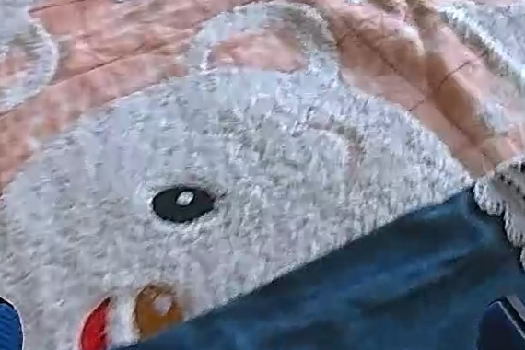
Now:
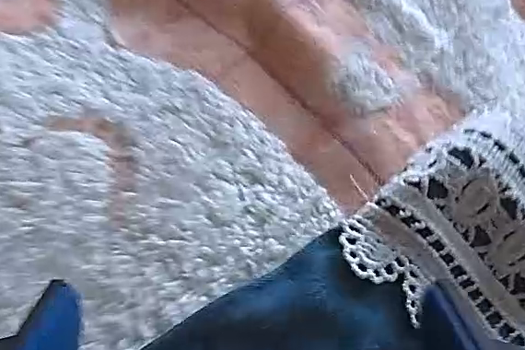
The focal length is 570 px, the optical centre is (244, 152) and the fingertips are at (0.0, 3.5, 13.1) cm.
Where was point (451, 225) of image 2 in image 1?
out of view
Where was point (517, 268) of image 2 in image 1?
out of view
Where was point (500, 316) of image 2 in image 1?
out of view
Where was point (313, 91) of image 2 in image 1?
[464, 120]
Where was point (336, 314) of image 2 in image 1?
[468, 222]
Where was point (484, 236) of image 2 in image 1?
out of view
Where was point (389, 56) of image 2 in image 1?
[511, 104]
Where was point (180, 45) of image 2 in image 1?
[387, 89]
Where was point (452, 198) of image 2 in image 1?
out of view
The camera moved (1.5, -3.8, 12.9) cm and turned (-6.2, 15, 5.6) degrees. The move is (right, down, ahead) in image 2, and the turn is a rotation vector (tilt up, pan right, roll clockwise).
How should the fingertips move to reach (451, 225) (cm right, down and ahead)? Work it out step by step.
Match in image 1: out of view, so can't triangulate
Estimated depth: about 13.7 cm
Right of the camera: about 5.2 cm
Down from the camera: about 1.9 cm
From the fingertips = (right, down, depth) - fingertips = (5.2, 1.9, 13.7) - (0.0, 3.5, 13.1) = (5.2, -1.6, 0.6) cm
Is that point where the fingertips would close? no
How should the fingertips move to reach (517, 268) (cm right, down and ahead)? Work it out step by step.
Match in image 1: out of view, so can't triangulate
Estimated depth: about 13.7 cm
Right of the camera: about 7.2 cm
Down from the camera: about 3.1 cm
From the fingertips = (right, down, depth) - fingertips = (7.2, 3.1, 13.7) - (0.0, 3.5, 13.1) = (7.2, -0.4, 0.6) cm
Is that point where the fingertips would close? no
